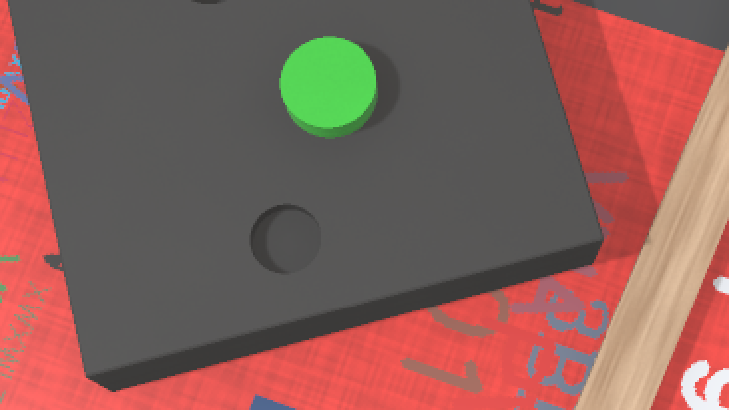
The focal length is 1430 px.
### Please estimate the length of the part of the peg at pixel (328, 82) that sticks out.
0.7 centimeters

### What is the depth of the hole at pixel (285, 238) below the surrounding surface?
0.5 centimeters

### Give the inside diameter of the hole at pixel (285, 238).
1.6 centimeters

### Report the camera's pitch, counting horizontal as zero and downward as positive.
75 degrees

